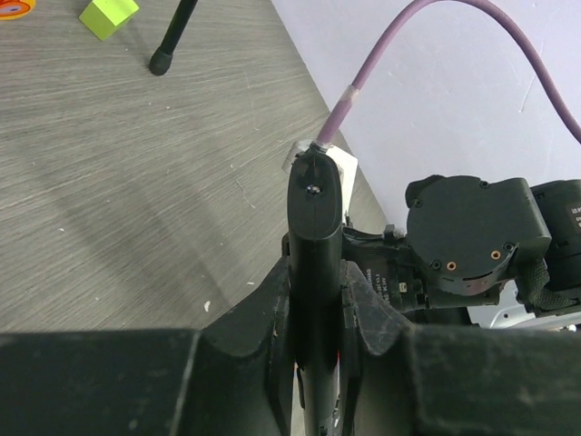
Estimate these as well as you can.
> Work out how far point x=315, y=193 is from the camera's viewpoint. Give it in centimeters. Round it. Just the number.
10
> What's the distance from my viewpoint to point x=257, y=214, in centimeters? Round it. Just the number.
46
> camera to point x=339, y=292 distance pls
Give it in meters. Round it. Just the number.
0.10
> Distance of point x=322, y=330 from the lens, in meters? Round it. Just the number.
0.11
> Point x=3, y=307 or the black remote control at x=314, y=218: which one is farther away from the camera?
point x=3, y=307
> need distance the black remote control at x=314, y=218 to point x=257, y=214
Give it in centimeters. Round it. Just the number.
37
